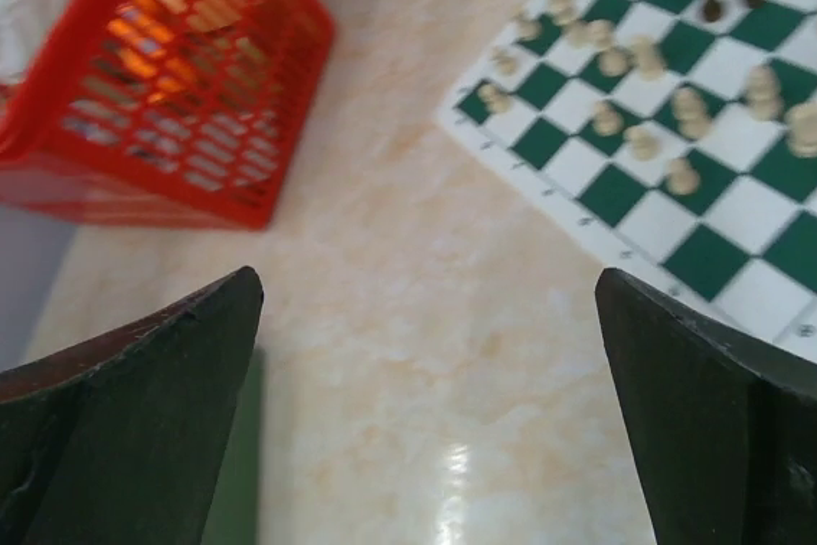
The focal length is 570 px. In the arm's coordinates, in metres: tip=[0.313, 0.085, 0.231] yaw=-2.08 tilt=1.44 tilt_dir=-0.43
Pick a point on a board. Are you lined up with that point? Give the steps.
Board: pixel (791, 264)
Going straight down, the gripper lands at: (639, 415)
Offset right in the image ≈ 0.094 m
Offset up in the image ≈ 0.066 m
Image right, in the arm's axes = (cos(yaw), sin(yaw)) = (cos(-2.08), sin(-2.08)) = (-0.487, -0.873)
Image up, in the arm's axes = (-sin(yaw), cos(yaw)) = (0.873, -0.487)
Move = offset right · image right + offset up · image up = 0.094 · (-0.487, -0.873) + 0.066 · (0.873, -0.487) = (0.012, -0.114) m
New position = tip + move = (0.313, 0.085) + (0.012, -0.114) = (0.325, -0.029) m
Length of the move = √(0.012² + (-0.114)²) = 0.115 m
Lined up (within 0.02 m)? 0.115 ≥ 0.02, so no
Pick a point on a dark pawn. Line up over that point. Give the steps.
Dark pawn: pixel (711, 10)
Going straight down, the gripper lands at: (639, 415)
Offset right in the image ≈ 0.098 m
Offset up in the image ≈ 0.251 m
Image right, in the arm's axes = (cos(yaw), sin(yaw)) = (cos(-2.08), sin(-2.08)) = (-0.487, -0.873)
Image up, in the arm's axes = (-sin(yaw), cos(yaw)) = (0.873, -0.487)
Move = offset right · image right + offset up · image up = 0.098 · (-0.487, -0.873) + 0.251 · (0.873, -0.487) = (0.171, -0.208) m
New position = tip + move = (0.313, 0.085) + (0.171, -0.208) = (0.484, -0.123) m
Length of the move = √(0.171² + (-0.208)²) = 0.269 m
Lined up to begin with (within 0.02 m)? 0.269 ≥ 0.02, so no
